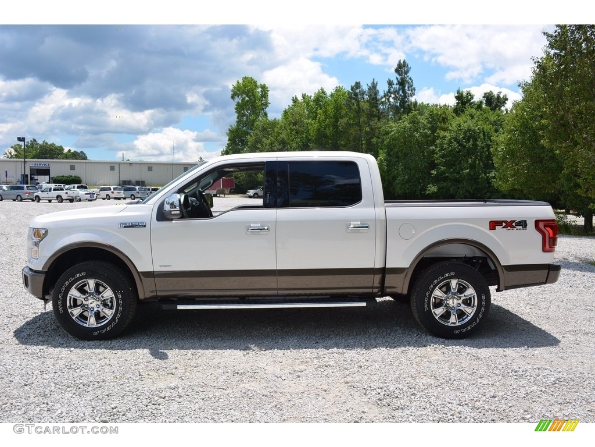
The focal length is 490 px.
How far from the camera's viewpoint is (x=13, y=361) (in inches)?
198

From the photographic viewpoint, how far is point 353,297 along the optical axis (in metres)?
5.73

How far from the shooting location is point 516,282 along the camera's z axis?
5.73 m

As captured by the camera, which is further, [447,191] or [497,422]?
[447,191]

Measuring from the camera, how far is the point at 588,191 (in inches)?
515

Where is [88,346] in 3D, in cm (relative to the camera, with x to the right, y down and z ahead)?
(-232, 137, 545)

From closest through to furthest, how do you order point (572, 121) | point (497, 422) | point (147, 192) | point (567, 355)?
point (497, 422), point (567, 355), point (572, 121), point (147, 192)

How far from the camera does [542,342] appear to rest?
5.68 m

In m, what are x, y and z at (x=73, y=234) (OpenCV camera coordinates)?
(-2.54, 0.12, 5.57)

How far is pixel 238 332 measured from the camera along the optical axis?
6.00m

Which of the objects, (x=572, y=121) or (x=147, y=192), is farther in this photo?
(x=147, y=192)

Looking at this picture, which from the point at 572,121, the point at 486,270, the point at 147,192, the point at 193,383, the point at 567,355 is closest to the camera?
the point at 193,383

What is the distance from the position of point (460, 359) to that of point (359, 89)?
49.5 m

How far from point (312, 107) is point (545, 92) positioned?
192 feet

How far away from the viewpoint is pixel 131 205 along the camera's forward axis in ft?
18.9

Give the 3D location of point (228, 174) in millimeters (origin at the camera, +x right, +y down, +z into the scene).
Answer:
(-862, -607, 6133)

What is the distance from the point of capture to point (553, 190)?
22594 millimetres

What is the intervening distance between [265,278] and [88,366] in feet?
6.61

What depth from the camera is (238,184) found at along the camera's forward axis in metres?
7.22

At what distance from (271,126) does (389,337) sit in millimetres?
66964

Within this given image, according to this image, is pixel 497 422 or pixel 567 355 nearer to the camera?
pixel 497 422

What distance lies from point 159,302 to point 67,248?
1.20m

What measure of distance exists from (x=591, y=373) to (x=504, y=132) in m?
21.6
